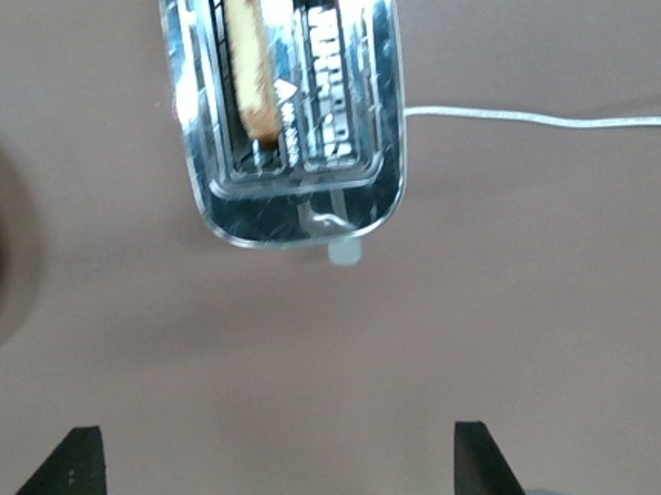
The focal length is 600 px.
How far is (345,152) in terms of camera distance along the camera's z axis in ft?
1.332

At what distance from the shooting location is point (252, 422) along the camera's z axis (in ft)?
2.168

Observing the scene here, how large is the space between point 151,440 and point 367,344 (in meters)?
0.271

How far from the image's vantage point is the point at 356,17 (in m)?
0.379

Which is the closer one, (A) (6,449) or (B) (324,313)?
(B) (324,313)

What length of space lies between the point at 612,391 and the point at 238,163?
47.2 centimetres

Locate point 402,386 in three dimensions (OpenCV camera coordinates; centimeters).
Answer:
(7.6, 14.8, 64.2)

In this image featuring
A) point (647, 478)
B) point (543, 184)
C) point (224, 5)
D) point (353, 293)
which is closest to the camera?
point (224, 5)

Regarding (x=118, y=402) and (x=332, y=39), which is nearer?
(x=332, y=39)

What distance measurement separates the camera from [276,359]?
64.0cm

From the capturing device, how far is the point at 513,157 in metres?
0.572

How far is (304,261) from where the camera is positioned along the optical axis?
23.99 inches

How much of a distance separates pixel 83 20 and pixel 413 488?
0.601 metres

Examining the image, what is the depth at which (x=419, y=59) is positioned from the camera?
55.1 centimetres

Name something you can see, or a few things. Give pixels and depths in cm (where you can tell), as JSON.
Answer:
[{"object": "bread", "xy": [247, 55], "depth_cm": 39.2}, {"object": "toaster", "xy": [279, 55], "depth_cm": 39.3}, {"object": "cord", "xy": [592, 123]}]

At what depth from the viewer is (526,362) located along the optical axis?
24.75 inches

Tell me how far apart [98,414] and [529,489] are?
0.486 metres

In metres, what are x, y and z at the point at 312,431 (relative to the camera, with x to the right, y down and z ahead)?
(-0.021, 0.201, 0.661)
